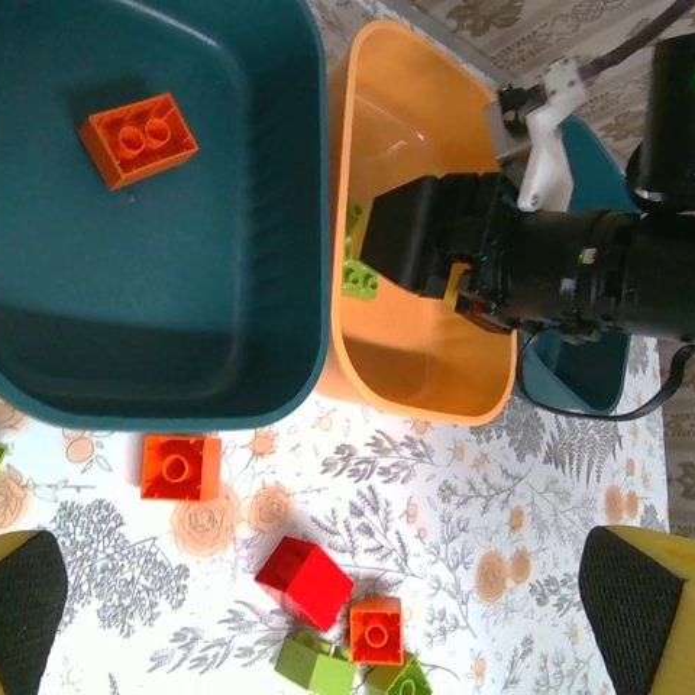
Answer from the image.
Which way would a fan aimed from the orange lego at pixel (x=136, y=141) at the orange square brick at pixel (x=374, y=618) push the air, left or right as seen by the camera?
(A) right
(B) left
(A)
In the camera's view, which way would the orange lego at pixel (x=136, y=141) need to slide to line up with the orange square brick at pixel (x=374, y=618): left or right?
(A) left
(B) right
(B)
Which vertical edge of the frame is not the closest one to the dark teal plastic bin at pixel (x=158, y=304), right or left?
(A) left
(B) right
(B)
In a selfie-style mirrored version of this photo, is the dark teal plastic bin at pixel (x=158, y=304) on the right side?
(A) yes
(B) no
(A)
Which is nearer to bumping into the bottom border of the picture: the orange square brick at pixel (x=374, y=618) or the orange lego at pixel (x=136, y=141)?
(A) the orange square brick
(B) the orange lego
(A)
